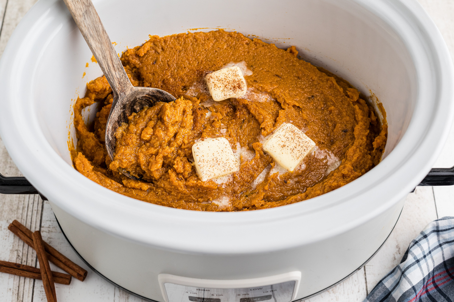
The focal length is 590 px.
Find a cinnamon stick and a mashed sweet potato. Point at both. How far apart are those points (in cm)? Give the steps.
Cinnamon stick: pixel (50, 251), depth ≈ 50.4 cm
Mashed sweet potato: pixel (229, 120), depth ≈ 48.4 cm
Difference in the image plane ≈ 18.8 cm
Depth difference = 50.4 - 48.4 = 2.0 cm
Total distance = √(difference in the image plane² + depth difference²) = √(18.8² + 2.0²) = 18.9 cm
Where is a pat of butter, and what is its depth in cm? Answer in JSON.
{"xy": [288, 146], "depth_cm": 45.7}
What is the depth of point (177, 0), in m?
0.499
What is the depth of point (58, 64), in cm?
44.8
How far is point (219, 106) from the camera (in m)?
0.491
